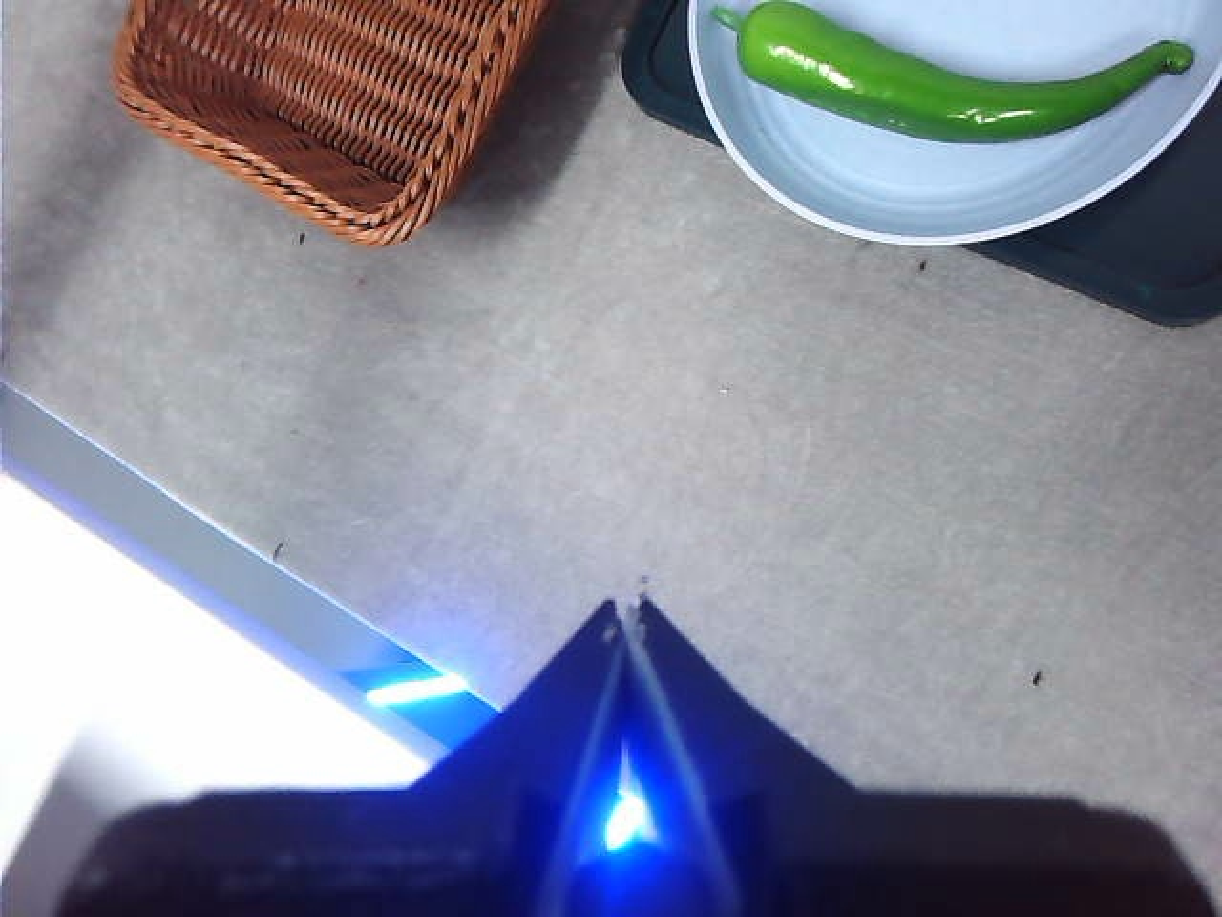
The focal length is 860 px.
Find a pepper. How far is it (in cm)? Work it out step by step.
Location: (795, 52)
Edges: (738, 57), (1126, 98)
Apparent size = √((1126 - 738)² + (98 - 57)²) = 390 px
True size ≈ 14.3 cm
Distance from the camera = focal length · true size / apparent size = 860 · 14.3 / 390 = 31.5 cm
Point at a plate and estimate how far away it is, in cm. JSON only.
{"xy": [867, 182], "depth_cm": 35.3}
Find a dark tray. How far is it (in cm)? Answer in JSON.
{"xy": [1142, 249], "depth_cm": 32.5}
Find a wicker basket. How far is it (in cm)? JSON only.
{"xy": [350, 106], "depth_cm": 42.3}
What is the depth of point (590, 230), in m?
0.40
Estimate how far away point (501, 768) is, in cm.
8.2
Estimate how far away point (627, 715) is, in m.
0.12
